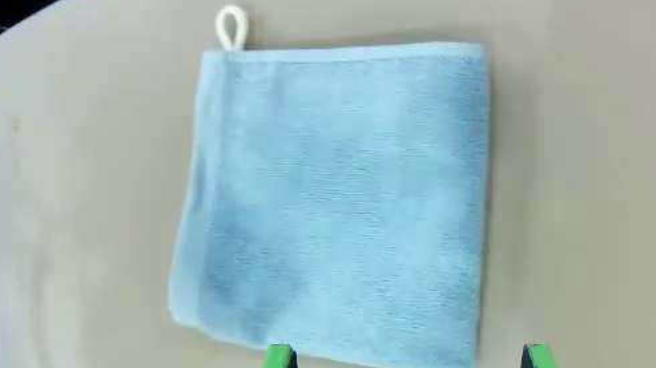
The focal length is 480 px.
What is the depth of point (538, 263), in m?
0.25
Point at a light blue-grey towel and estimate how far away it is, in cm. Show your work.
Pixel: (331, 235)
Opposite edges: (320, 357), (341, 49)
Apparent span = √((341 - 320)² + (357 - 49)²) = 309 px
Physical span ≈ 18.3 cm
Depth = focal length · physical span / apparent span = 480 · 18.3 / 309 = 28.4 cm
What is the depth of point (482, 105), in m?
0.24
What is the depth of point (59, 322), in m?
0.38
